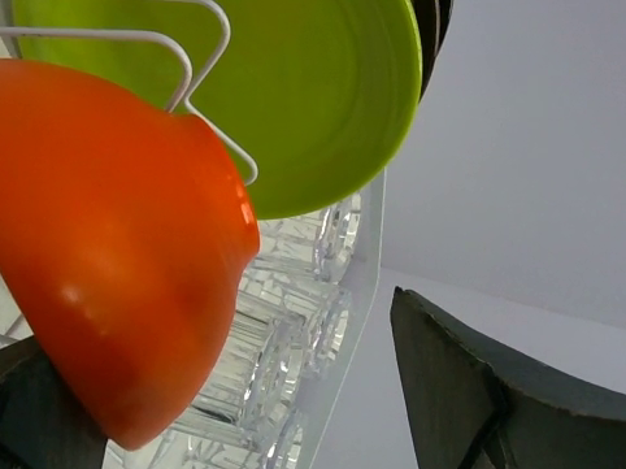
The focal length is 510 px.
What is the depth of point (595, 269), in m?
0.716
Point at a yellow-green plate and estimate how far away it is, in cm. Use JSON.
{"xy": [304, 74], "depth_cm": 19.7}
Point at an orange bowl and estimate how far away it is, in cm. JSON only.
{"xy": [98, 256], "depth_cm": 9.1}
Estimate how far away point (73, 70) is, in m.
0.111
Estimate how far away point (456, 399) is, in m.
0.095
